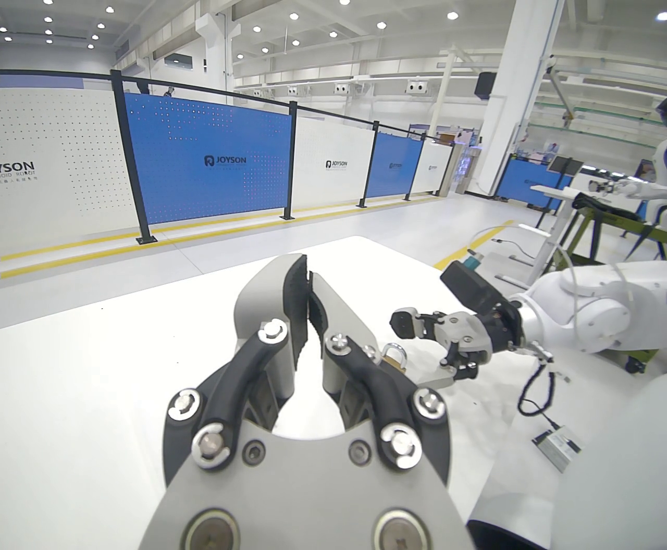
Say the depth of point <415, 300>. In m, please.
0.58

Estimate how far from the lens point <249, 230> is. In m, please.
2.33

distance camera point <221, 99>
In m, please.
2.10

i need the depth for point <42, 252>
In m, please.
1.56

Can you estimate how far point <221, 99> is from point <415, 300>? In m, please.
2.45

